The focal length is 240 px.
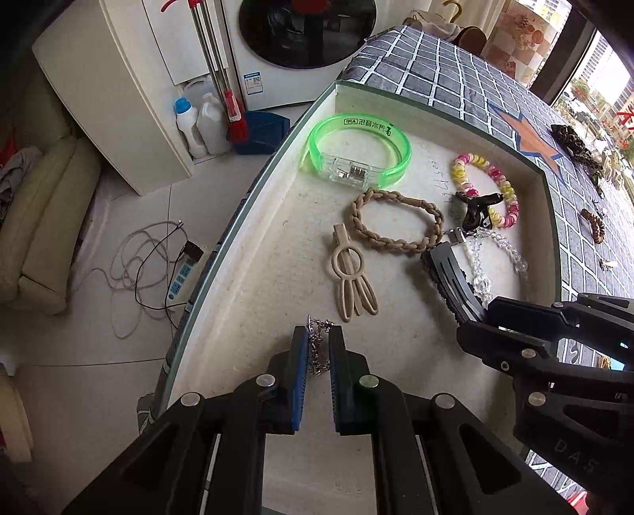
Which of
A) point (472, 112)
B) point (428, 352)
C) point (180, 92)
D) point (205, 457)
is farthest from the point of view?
point (180, 92)

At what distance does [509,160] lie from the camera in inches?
6.06

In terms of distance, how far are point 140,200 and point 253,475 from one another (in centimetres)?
113.3

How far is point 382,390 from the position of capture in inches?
2.86

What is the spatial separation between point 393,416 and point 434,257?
0.324 feet

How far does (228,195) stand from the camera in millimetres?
821

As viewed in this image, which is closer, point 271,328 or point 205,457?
point 205,457

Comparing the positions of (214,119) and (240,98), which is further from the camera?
(240,98)

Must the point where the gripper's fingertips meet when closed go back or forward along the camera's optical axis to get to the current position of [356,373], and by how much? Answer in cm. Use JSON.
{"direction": "back", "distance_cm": 4.4}

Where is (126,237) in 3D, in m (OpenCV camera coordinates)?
(-0.783, -0.133, 0.759)

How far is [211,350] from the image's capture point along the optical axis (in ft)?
0.409

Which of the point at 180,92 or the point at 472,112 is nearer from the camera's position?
the point at 472,112

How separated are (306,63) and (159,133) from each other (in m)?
0.617

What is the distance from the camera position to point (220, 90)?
62.4cm

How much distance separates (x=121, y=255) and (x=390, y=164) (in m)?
1.016

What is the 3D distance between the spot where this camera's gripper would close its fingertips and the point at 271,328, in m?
0.027

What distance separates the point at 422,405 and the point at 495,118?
346 mm

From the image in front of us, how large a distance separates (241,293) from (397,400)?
0.104 meters

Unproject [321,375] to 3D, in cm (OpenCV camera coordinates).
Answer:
(0.1, 5.7, 12.4)

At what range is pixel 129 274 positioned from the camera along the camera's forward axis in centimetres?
71.5

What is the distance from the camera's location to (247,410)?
6.3cm

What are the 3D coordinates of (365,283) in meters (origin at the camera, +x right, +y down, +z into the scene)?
(0.026, 0.007, 0.139)

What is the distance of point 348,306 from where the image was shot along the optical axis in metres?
0.135

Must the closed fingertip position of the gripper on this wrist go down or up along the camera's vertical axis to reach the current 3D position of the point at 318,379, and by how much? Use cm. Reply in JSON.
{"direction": "down", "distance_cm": 2.4}

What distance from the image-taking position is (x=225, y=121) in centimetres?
72.6

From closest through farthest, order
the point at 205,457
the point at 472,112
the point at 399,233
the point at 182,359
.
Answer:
the point at 205,457 < the point at 182,359 < the point at 399,233 < the point at 472,112

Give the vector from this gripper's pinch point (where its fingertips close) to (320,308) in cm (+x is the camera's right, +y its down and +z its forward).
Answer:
(0.1, -1.4, 0.5)
